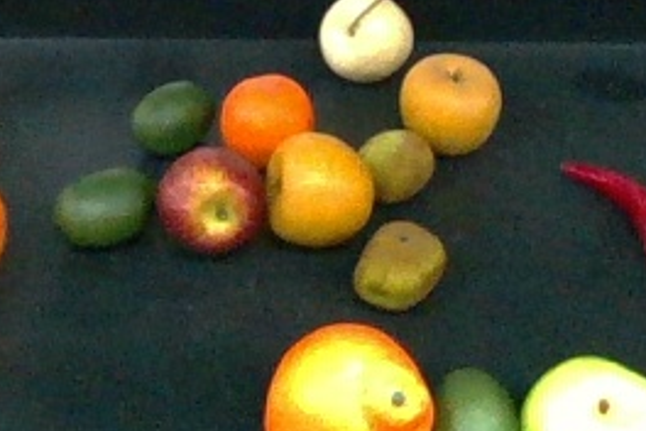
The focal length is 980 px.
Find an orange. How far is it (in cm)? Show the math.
Position in the image: (351, 412)
Edge pixels: (265, 413), (431, 413)
Apparent size = 431 − 265 = 166 px
Real size ≈ 9.1 cm
Distance = focal length × real size ÷ apparent size = 980 × 9.1 ÷ 166 = 53.7 cm
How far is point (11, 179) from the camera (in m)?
0.806
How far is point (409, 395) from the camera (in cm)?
52.0
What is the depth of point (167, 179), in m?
0.721
